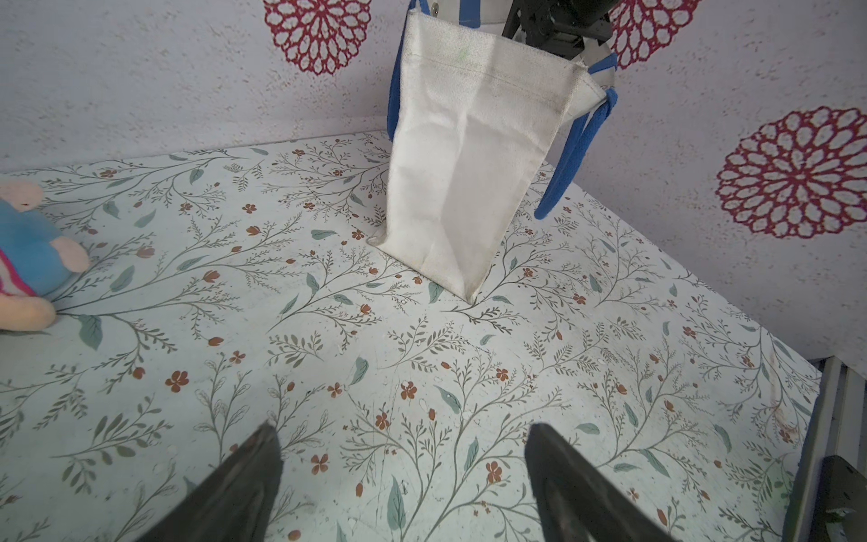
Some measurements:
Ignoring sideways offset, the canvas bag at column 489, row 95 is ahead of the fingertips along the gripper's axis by 8 inches.
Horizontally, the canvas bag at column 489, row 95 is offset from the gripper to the right.
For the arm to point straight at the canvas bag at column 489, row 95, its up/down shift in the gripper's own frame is 4 inches up.
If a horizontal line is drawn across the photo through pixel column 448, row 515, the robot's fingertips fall above it.
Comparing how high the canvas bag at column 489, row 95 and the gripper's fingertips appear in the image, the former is higher.
